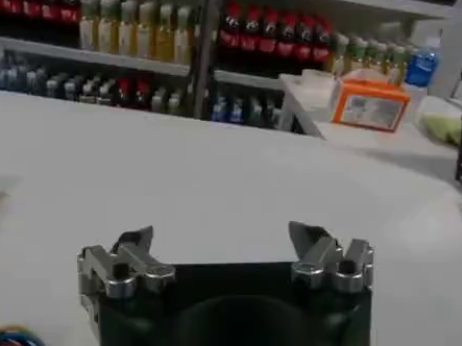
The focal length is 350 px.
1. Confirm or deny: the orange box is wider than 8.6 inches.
no
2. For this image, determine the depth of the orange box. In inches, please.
29.6 inches
